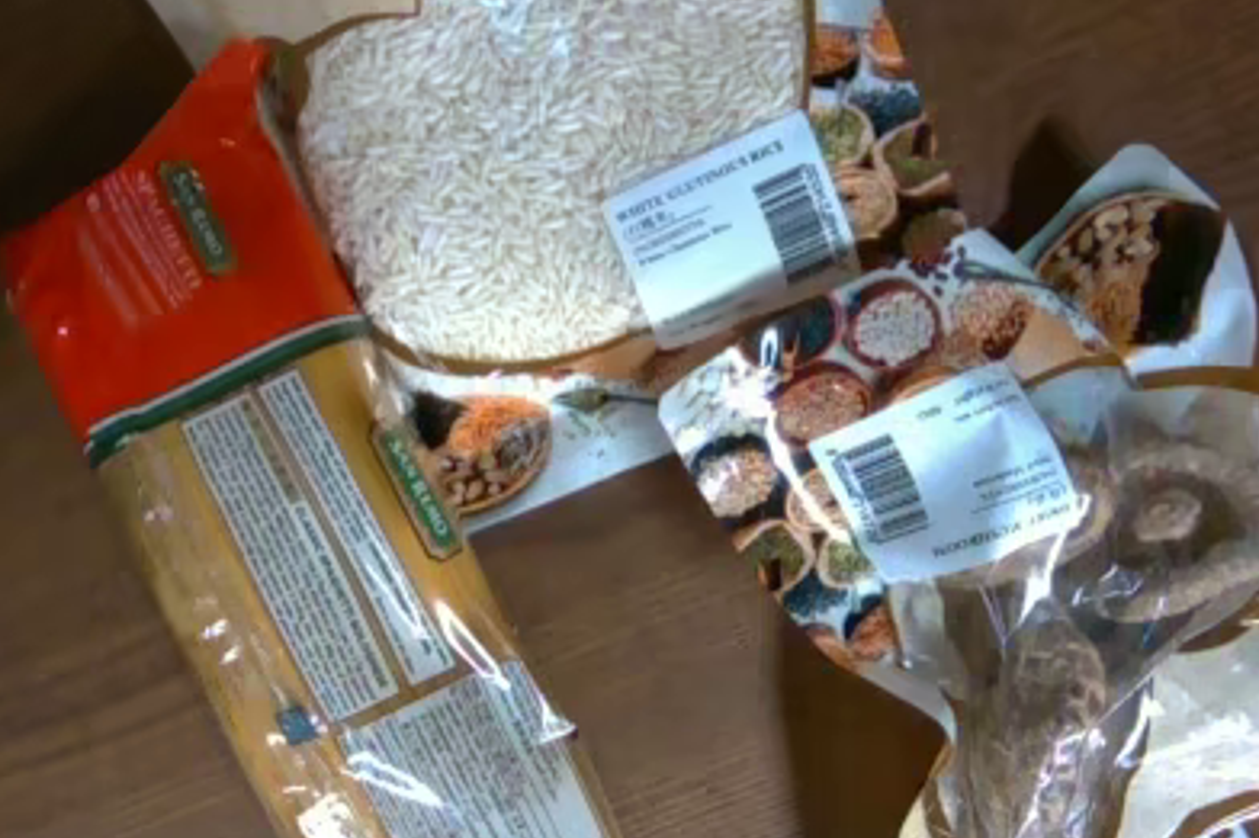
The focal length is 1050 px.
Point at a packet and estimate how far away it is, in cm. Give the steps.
Position in the image: (406, 752)
Edges: (211, 697), (480, 576)
Apparent size = √((480 − 211)² + (697 − 576)²) = 295 px
True size ≈ 7.0 cm
Depth = focal length × true size / apparent size = 1050 × 7.0 / 295 = 24.9 cm
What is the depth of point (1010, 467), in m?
0.220
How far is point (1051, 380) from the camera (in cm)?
22.5
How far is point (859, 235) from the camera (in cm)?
23.4
